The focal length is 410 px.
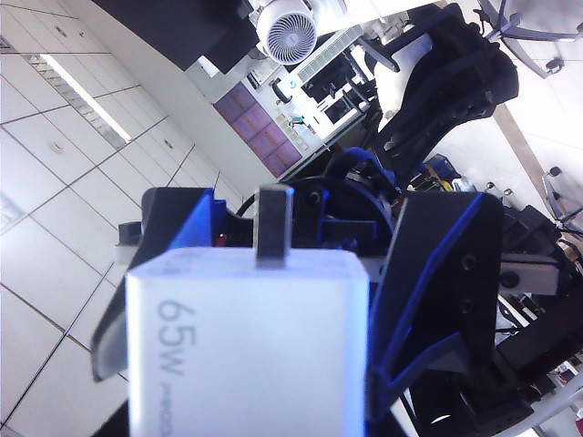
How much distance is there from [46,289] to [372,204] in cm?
249.7

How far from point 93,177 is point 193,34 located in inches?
91.87

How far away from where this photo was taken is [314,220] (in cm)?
17.5

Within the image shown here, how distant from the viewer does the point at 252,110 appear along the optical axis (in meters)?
5.283

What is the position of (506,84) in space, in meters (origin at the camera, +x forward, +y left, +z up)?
(1.645, -0.830, 0.525)

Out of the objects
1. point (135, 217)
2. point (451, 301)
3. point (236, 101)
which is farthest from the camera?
point (236, 101)

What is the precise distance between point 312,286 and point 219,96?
548.4cm

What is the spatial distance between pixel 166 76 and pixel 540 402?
17.976ft

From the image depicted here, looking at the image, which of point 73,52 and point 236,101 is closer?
point 73,52

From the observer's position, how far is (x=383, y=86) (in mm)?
1798

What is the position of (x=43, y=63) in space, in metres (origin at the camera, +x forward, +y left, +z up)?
(3.611, 2.205, 1.339)

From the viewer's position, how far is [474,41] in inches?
64.28

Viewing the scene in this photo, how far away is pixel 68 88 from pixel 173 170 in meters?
1.278

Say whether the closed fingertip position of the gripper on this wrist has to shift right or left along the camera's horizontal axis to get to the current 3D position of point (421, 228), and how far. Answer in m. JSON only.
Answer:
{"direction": "right", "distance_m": 0.045}

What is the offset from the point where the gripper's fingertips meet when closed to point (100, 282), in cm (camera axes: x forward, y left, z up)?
(252.3, 122.5, -37.6)

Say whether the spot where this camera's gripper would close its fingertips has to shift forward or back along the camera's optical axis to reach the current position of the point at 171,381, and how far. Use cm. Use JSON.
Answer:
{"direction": "back", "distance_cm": 1.9}

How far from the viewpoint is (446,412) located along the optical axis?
41.6cm

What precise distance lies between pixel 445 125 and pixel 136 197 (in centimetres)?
275.3

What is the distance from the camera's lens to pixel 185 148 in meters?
5.269

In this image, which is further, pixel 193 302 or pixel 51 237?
pixel 51 237

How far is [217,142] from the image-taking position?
216.00 inches

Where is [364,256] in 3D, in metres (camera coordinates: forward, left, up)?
(0.168, -0.028, -0.016)

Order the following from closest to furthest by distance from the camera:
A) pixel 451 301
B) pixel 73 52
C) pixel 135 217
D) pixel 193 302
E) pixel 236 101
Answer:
pixel 193 302 < pixel 451 301 < pixel 135 217 < pixel 73 52 < pixel 236 101

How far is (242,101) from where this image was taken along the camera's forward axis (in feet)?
17.252

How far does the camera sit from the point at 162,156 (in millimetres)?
4609

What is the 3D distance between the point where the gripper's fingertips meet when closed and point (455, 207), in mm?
76

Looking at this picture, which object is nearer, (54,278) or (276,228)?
(276,228)
